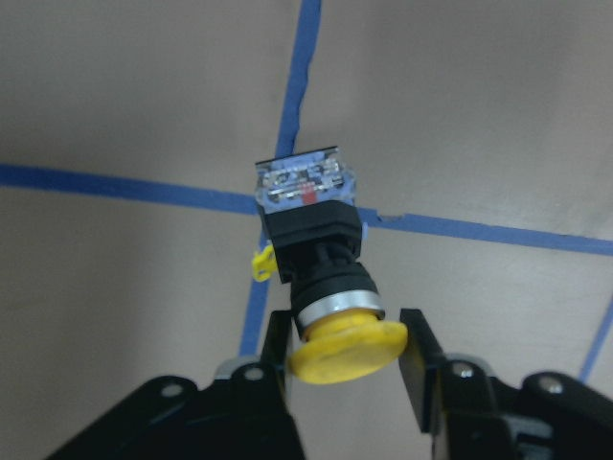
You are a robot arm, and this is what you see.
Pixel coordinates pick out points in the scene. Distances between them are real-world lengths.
Based on this photo, what's the distance between pixel (330, 230) and pixel (103, 361)? 14.1 centimeters
Based on this photo, what's the distance between pixel (315, 356) and pixel (481, 60)? 18.1 centimeters
Based on this photo, what's the distance between pixel (172, 44) and pixel (585, 359)? 29.5 centimeters
